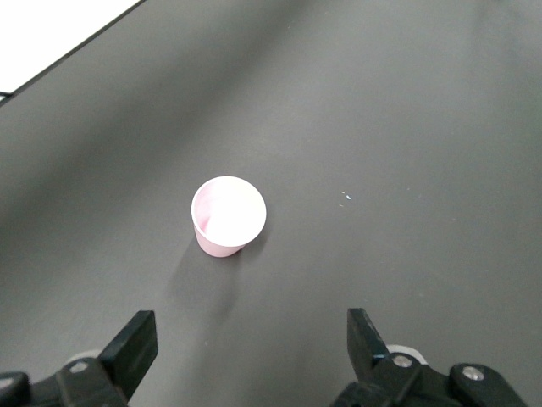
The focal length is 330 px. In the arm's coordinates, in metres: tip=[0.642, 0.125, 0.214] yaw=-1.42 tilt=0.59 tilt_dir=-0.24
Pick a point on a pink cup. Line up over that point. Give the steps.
Pink cup: at (234, 226)
Going straight down, the gripper lands at: (216, 351)
Error right in the image ≈ 0.012 m
Error up in the image ≈ 0.140 m
Image right, in the arm's axes = (cos(yaw), sin(yaw)) = (cos(-1.42), sin(-1.42)) = (0.150, -0.989)
Image up, in the arm's axes = (-sin(yaw), cos(yaw)) = (0.989, 0.150)
Move = error right × image right + error up × image up = 0.012 × (0.150, -0.989) + 0.140 × (0.989, 0.150) = (0.140, 0.009) m
Goal = tip + move = (0.642, 0.125) + (0.140, 0.009) = (0.782, 0.134) m
Distance to move = √(0.140² + 0.009²) = 0.140 m
Lined up before the move (within 0.02 m)? 0.140 ≥ 0.02, so no
